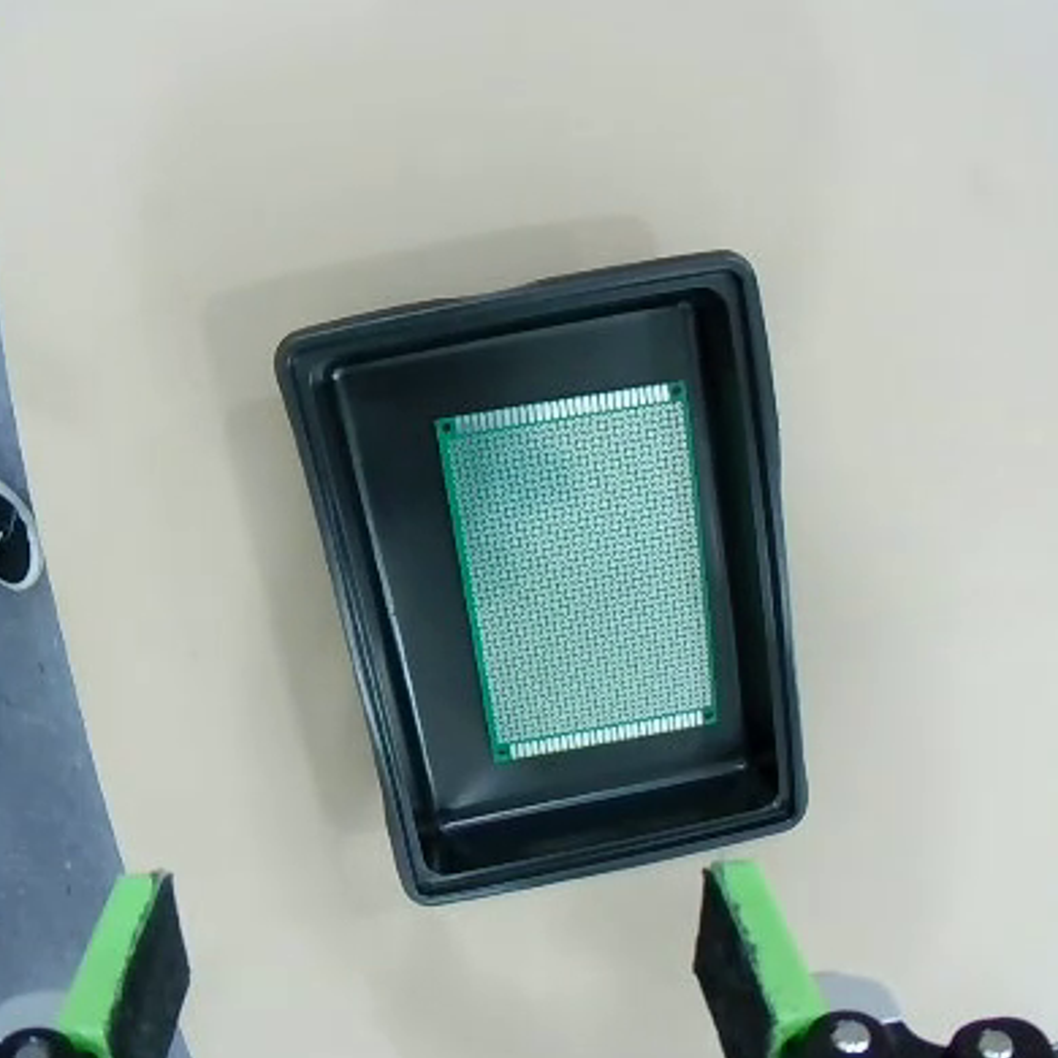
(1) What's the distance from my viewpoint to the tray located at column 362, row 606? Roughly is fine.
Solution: 0.29m.
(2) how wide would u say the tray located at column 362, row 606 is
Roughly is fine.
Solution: 0.13m.
